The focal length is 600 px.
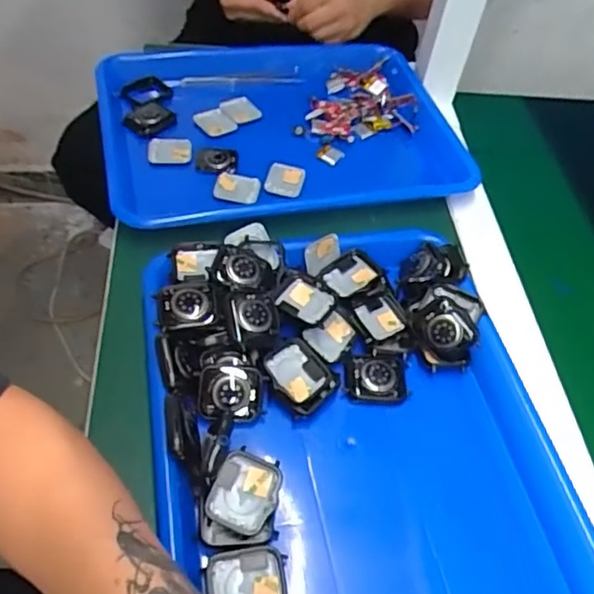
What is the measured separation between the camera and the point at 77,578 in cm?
28.2

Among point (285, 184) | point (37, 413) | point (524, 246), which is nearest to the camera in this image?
point (37, 413)

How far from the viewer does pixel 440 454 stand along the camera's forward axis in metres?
0.409

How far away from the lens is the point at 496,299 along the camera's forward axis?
608 mm

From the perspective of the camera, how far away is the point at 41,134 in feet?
4.455

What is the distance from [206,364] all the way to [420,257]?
18.9 centimetres

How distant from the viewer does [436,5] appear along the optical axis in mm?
603

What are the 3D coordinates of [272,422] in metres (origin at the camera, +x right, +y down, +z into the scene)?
(-0.016, 0.084, 0.403)

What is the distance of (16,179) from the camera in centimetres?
142.0

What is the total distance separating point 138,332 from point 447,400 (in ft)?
1.097

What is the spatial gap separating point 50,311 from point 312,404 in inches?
39.92

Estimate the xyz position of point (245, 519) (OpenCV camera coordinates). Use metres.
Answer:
(-0.031, 0.132, 0.356)

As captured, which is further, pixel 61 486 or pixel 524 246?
pixel 524 246

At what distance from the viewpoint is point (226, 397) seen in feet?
1.284

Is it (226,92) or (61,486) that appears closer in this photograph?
(61,486)

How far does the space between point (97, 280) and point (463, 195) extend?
3.331 feet

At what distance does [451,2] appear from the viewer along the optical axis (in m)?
0.574

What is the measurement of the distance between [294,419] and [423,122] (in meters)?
0.361

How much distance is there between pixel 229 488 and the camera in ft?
1.191

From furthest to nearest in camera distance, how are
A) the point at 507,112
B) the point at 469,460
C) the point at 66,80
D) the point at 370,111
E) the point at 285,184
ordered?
1. the point at 66,80
2. the point at 507,112
3. the point at 370,111
4. the point at 285,184
5. the point at 469,460

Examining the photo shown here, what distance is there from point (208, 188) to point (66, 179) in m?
0.561

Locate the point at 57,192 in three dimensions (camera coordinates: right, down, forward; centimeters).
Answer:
(-58.4, -25.5, 146.4)
